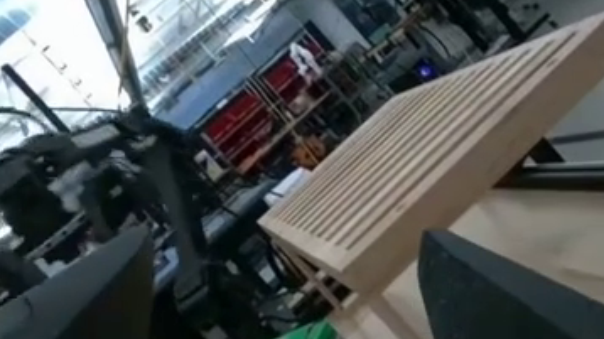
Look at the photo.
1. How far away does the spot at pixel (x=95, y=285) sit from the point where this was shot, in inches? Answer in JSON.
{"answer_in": 2.9}
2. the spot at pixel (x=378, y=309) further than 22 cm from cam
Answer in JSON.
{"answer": true}
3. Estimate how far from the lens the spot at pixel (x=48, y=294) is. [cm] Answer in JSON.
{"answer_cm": 7.1}
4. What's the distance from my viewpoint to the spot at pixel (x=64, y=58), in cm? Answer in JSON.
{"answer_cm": 358.2}
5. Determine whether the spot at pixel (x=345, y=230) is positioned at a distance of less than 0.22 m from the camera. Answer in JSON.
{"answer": false}
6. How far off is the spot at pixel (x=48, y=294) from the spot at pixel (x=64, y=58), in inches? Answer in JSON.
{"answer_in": 155.1}
